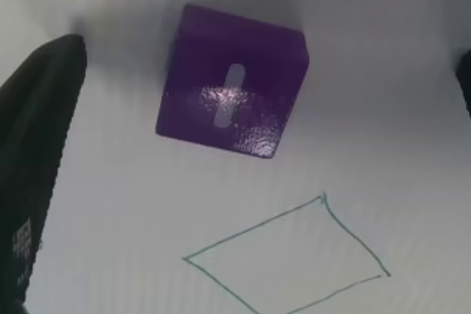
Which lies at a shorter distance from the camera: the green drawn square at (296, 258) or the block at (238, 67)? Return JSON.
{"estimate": "block"}
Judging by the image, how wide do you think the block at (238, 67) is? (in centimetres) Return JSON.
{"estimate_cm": 2.9}
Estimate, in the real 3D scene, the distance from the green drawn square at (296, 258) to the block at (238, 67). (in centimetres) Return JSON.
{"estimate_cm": 8.4}
